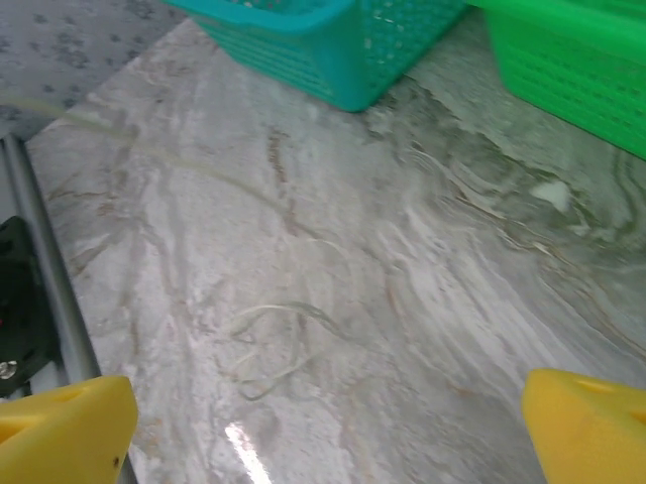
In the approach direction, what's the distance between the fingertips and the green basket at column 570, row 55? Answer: 14.4 cm.
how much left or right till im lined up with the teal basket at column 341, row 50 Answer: 1.1 cm right.
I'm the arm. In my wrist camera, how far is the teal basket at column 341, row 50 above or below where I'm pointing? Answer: 7.6 cm up.
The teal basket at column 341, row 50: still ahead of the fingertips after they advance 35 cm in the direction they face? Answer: Nope.
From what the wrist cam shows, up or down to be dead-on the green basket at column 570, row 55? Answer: Up.
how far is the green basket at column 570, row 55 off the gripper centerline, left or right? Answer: 12.1 cm right.
